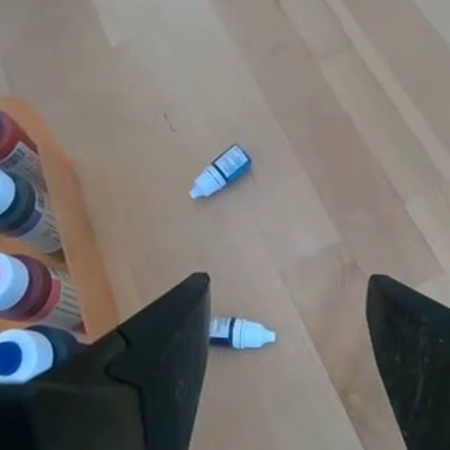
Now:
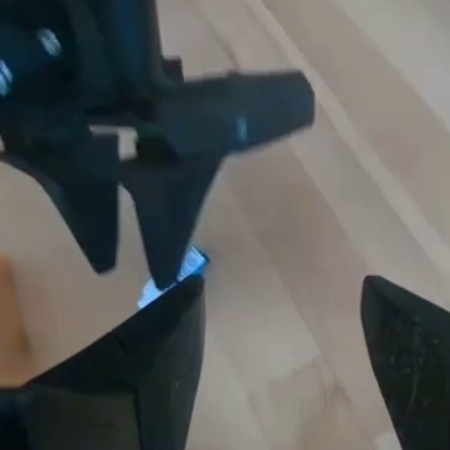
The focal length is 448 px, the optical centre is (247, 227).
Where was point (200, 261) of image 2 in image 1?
[244, 160]
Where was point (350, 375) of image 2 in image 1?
[365, 257]
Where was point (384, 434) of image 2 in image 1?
hidden
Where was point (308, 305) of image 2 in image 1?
[332, 202]
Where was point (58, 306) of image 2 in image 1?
[118, 200]
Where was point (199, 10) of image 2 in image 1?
out of view
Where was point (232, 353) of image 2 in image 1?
[267, 239]
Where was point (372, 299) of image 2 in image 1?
on the gripper
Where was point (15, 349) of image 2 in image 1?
[85, 230]
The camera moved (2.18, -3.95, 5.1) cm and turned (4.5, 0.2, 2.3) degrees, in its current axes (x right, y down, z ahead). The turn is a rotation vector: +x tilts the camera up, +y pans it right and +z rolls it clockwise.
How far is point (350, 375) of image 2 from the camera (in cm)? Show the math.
In image 1: (365, 257)
Lens distortion: small
Corrected for the turn = (365, 257) rotated by (-4.5, -0.2, -2.3) degrees = (366, 288)
Disparity in y = 288 - 375 = -87 px
Pixels from centre = 288 - 227 = 61 px
Depth = (focal length * move down - pixels from centre * move ahead) / disparity = (448 * (-3.95) - 61 * 5.1) / (-87) = (-1769.6 - 311.1) / (-87) = -2080.7 / (-87) = 23.9 cm
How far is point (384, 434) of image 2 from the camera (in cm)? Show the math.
In image 1: hidden, so can't triangulate
Depth by eye ≈ 22.4 cm
